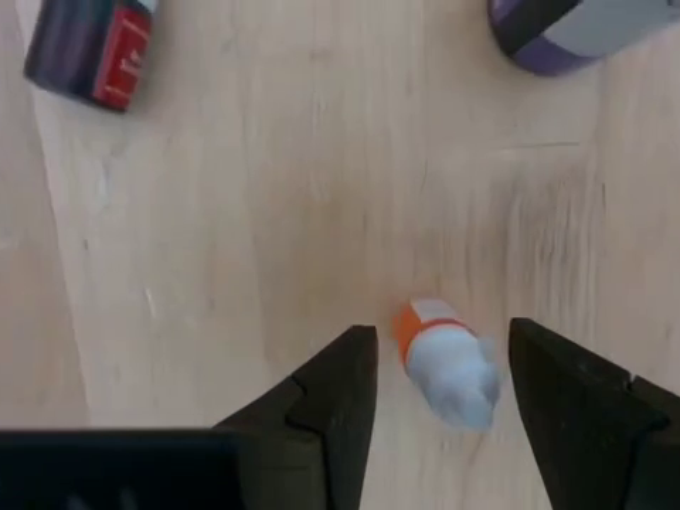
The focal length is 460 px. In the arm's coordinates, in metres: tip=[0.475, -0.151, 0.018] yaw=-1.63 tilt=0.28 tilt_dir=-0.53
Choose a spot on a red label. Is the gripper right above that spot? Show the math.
Red label: at (123, 60)
Going straight down, the gripper lands at: (445, 335)
Offset right in the image ≈ -0.069 m
Offset up in the image ≈ 0.060 m
Image right, in the arm's axes = (cos(yaw), sin(yaw)) = (cos(-1.63), sin(-1.63)) = (-0.059, -0.998)
Image up, in the arm's axes = (-sin(yaw), cos(yaw)) = (0.998, -0.059)
Move = offset right × image right + offset up × image up = -0.069 × (-0.059, -0.998) + 0.060 × (0.998, -0.059) = (0.064, 0.065) m
Target = tip + move = (0.475, -0.151) + (0.064, 0.065) = (0.539, -0.086) m
Distance to move = √(0.064² + 0.065²) = 0.091 m
Lined up (within 0.02 m)? 0.091 ≥ 0.02, so no
